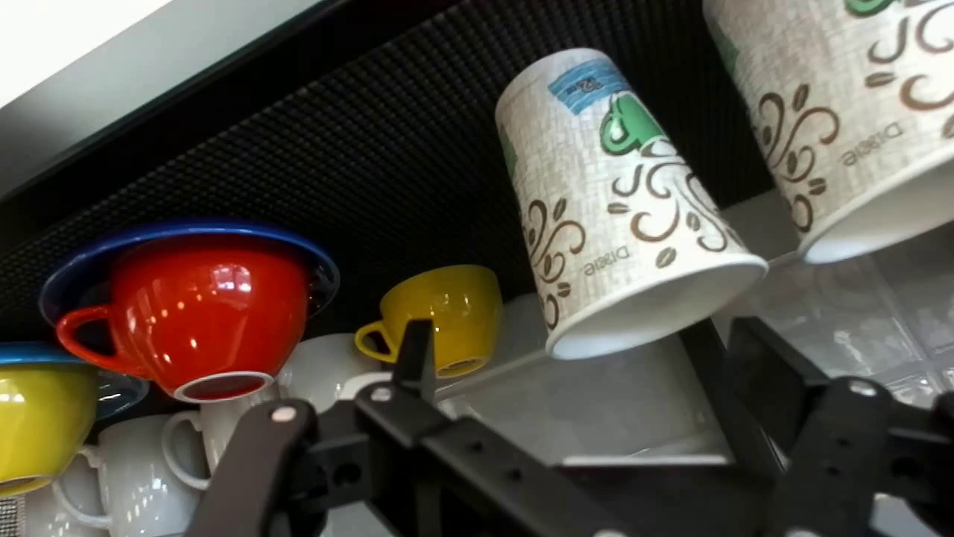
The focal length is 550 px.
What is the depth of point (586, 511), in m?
0.074
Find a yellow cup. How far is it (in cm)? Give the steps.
Pixel: (448, 313)
Edge pixels: (380, 299), (498, 332)
Size in pixels = √((498 − 380)² + (332 − 299)²) = 123 px
Real size ≈ 8.9 cm
Distance from the camera = focal length × real size / size in pixels = 550 × 8.9 / 123 = 39.8 cm
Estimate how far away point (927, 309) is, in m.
0.387
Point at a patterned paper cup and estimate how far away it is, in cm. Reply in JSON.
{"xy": [611, 201], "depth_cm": 19.0}
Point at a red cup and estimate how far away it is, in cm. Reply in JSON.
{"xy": [209, 313], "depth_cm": 24.7}
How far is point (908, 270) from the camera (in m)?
0.397
